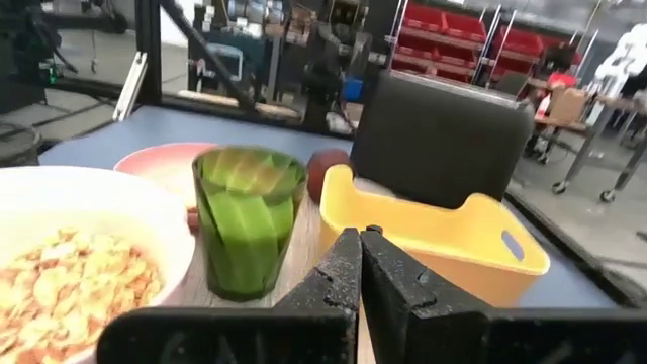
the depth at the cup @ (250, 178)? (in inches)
11.6 inches
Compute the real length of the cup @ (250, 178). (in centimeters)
12.8 centimeters
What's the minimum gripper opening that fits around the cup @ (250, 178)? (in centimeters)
6.8 centimeters
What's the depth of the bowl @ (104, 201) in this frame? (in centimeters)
23.4 centimeters
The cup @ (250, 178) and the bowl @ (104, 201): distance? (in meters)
0.111 meters
